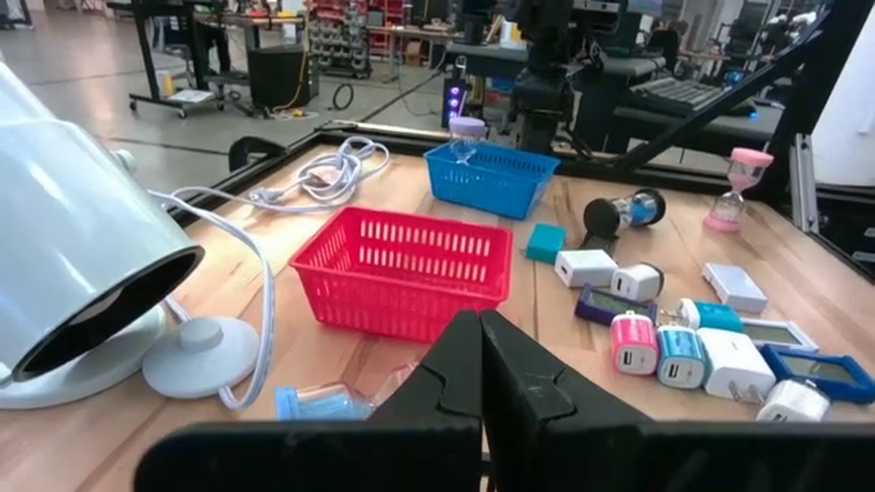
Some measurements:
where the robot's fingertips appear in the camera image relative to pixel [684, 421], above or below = above
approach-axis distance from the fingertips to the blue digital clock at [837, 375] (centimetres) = 17.0
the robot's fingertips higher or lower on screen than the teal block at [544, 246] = lower
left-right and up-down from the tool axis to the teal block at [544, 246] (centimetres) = right by 9.4, down by 9.6
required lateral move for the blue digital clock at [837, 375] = right
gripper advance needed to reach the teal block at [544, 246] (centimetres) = 33.1
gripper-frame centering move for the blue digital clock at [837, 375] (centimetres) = right by 27.4, down by 13.7
